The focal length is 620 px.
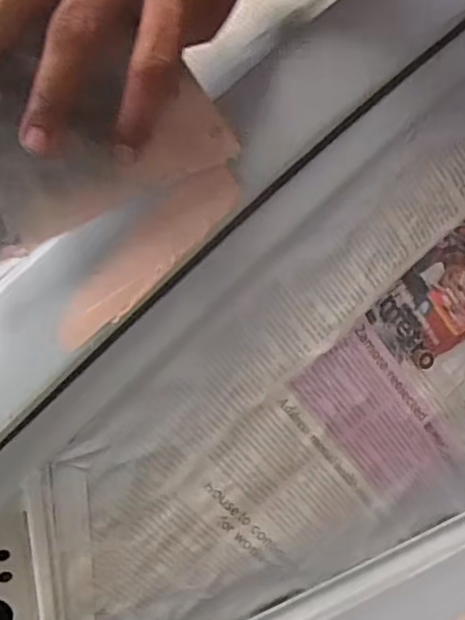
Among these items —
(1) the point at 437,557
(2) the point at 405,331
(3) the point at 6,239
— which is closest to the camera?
(3) the point at 6,239

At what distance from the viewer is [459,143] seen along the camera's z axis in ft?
1.251

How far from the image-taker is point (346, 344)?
38.2 centimetres

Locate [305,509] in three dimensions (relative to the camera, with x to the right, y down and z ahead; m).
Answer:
(0.050, 0.135, 0.404)

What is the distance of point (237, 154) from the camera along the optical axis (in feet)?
1.070

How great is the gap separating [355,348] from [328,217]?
0.084 m

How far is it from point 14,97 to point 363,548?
0.365 metres

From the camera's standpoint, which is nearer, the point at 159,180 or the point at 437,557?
the point at 159,180

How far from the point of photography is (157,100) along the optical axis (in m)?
0.282

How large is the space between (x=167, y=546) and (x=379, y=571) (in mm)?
165

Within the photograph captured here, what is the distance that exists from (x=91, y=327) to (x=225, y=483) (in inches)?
5.18

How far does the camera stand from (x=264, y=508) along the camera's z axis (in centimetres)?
39.4

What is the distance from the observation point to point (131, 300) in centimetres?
32.6

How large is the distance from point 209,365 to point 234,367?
16 millimetres

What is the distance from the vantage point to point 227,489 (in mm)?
379

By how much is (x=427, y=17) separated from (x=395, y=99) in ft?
0.175

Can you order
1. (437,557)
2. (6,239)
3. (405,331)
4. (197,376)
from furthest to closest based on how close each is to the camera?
(437,557), (405,331), (197,376), (6,239)

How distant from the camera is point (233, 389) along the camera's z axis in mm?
365

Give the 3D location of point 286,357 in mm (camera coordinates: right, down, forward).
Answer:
(34, 30, 370)

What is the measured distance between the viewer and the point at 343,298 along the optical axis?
1.229ft

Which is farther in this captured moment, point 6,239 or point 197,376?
point 197,376

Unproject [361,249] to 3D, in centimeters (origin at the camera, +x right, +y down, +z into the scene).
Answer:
(8.0, -3.6, 37.4)

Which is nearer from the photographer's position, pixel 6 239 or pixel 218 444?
pixel 6 239
